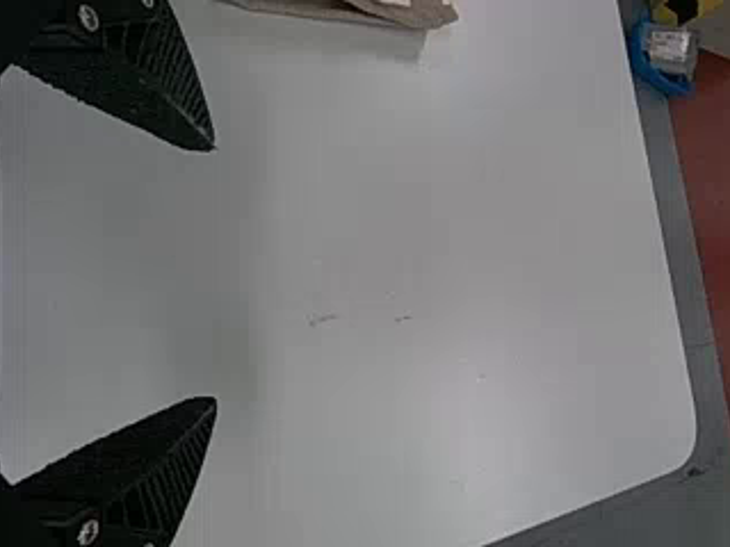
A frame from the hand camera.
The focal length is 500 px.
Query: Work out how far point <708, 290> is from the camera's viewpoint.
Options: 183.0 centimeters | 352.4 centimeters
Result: 183.0 centimeters
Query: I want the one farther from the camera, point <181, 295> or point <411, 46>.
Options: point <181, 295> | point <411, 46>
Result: point <411, 46>
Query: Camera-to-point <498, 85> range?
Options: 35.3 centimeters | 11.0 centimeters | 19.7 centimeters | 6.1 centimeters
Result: 35.3 centimeters
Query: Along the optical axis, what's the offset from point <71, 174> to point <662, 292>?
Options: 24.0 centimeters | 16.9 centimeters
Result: 16.9 centimeters
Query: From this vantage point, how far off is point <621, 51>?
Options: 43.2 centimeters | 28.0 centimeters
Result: 43.2 centimeters
